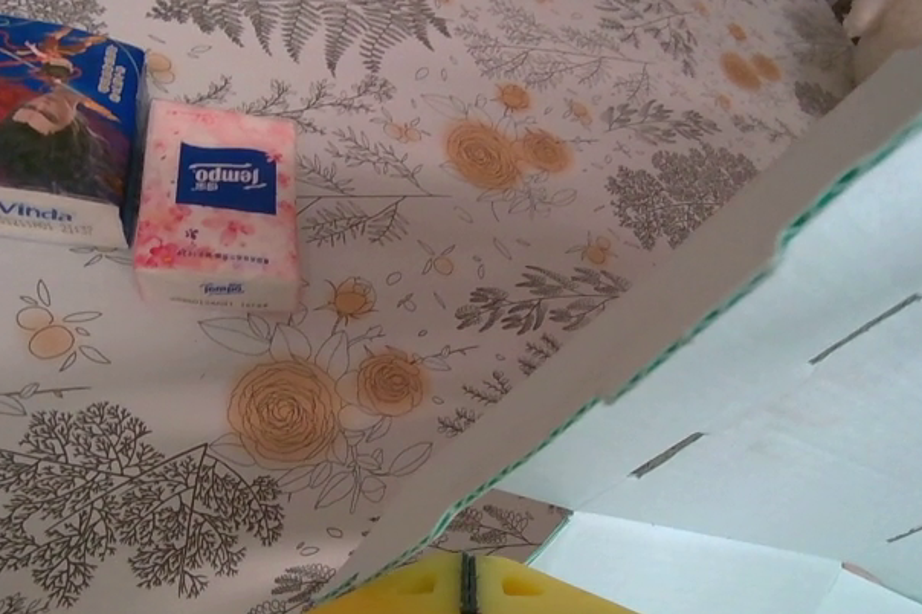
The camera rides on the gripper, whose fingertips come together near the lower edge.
[request] In the direction the gripper is pointing, how far off is the small pink carton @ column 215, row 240? Roughly is fine. Write numbers in words.
[reply] one hundred twenty-seven millimetres
[request] distance left right from fingers to the small pink carton? Roughly is fine. Write numbers in words.
[reply] left by eighty-three millimetres
[request] Please tell me if, in the camera image, the end effector must shift up or down to be aimed at the small pink carton.
[reply] up
